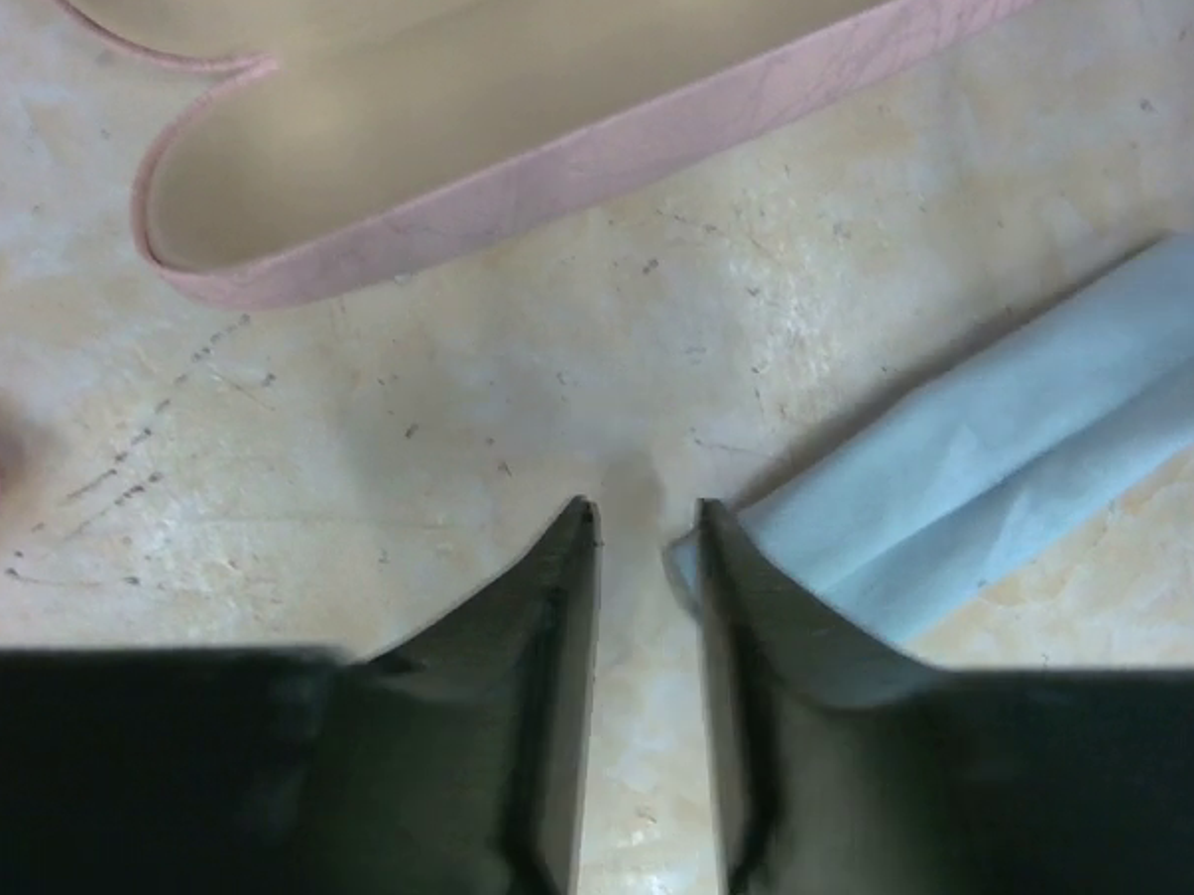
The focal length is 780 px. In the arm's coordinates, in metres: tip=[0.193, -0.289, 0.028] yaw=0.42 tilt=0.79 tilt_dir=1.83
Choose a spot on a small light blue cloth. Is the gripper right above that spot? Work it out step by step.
Small light blue cloth: pixel (1014, 447)
Spot straight below the gripper: (635, 502)
Error right in the image: about 0.077 m
Error up in the image: about 0.013 m
Image right, in the arm's axes = (cos(yaw), sin(yaw)) = (cos(0.42), sin(0.42)) = (0.913, 0.408)
Image up, in the arm's axes = (-sin(yaw), cos(yaw)) = (-0.408, 0.913)
Move = error right * image right + error up * image up = 0.077 * (0.913, 0.408) + 0.013 * (-0.408, 0.913) = (0.065, 0.043) m
Target = tip + move = (0.193, -0.289) + (0.065, 0.043) = (0.258, -0.246) m
Distance to move = sqrt(0.065^2 + 0.043^2) = 0.078 m
Lined up (within 0.02 m)? 0.078 >= 0.02, so no
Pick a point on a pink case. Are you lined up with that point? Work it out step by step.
Pink case: pixel (590, 161)
Spot straight below the gripper: (635, 502)
Error right in the image: about -0.014 m
Error up in the image: about 0.058 m
Image right, in the arm's axes = (cos(yaw), sin(yaw)) = (cos(0.42), sin(0.42)) = (0.913, 0.408)
Image up, in the arm's axes = (-sin(yaw), cos(yaw)) = (-0.408, 0.913)
Move = error right * image right + error up * image up = -0.014 * (0.913, 0.408) + 0.058 * (-0.408, 0.913) = (-0.036, 0.047) m
Target = tip + move = (0.193, -0.289) + (-0.036, 0.047) = (0.157, -0.242) m
Distance to move = sqrt((-0.036)^2 + 0.047^2) = 0.059 m
Lined up (within 0.02 m)? 0.059 >= 0.02, so no
